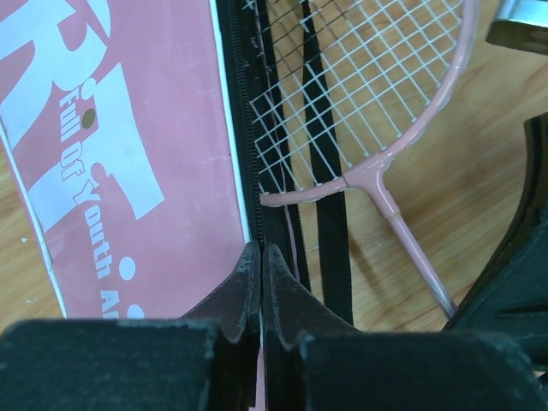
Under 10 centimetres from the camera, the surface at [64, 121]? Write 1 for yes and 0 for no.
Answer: 0
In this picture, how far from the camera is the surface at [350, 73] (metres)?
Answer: Around 0.257 metres.
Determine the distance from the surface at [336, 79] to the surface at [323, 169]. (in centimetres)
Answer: Around 6.4 centimetres.
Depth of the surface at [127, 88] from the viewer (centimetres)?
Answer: Around 19.1 centimetres.
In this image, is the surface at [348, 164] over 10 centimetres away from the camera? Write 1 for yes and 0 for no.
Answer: 1
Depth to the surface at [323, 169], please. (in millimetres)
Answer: Around 246 millimetres.
